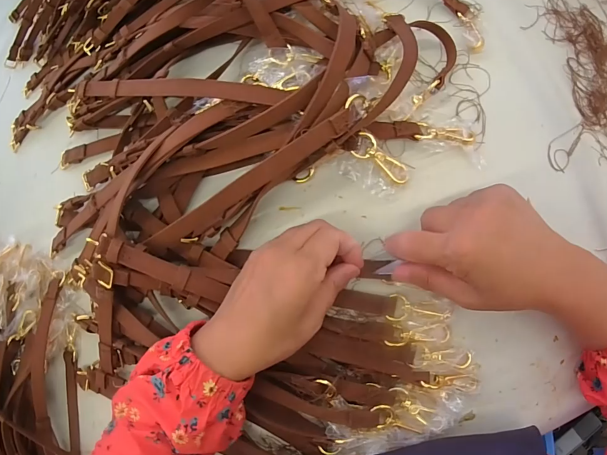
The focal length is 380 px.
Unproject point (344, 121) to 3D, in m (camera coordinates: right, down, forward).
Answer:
(0.030, -0.081, 0.281)

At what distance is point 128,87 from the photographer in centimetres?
33.0

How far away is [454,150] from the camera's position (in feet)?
1.011

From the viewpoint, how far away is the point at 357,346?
0.966ft

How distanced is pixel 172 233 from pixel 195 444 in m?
0.170

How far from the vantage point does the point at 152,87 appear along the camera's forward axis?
32.2 centimetres

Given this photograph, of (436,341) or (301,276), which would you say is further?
(436,341)

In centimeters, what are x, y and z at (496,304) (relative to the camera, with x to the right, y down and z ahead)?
(13.4, 5.2, 23.8)

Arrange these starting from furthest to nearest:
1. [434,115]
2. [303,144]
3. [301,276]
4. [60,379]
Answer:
[60,379]
[434,115]
[303,144]
[301,276]

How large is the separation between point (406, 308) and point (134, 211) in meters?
0.263

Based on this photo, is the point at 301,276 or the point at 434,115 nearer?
the point at 301,276

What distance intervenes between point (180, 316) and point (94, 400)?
0.507 feet

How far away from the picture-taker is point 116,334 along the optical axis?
32.3 centimetres

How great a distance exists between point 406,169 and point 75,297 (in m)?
0.354

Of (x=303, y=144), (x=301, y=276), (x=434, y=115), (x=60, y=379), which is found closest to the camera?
(x=301, y=276)

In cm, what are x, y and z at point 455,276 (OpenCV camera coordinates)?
(10.4, 3.3, 24.6)

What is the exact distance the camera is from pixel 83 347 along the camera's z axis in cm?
35.2

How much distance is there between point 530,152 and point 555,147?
0.089ft

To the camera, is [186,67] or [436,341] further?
[186,67]

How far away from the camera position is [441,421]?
0.856 feet

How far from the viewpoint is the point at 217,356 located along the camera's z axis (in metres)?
0.255

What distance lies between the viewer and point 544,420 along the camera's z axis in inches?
10.53

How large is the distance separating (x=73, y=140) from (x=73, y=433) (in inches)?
13.29
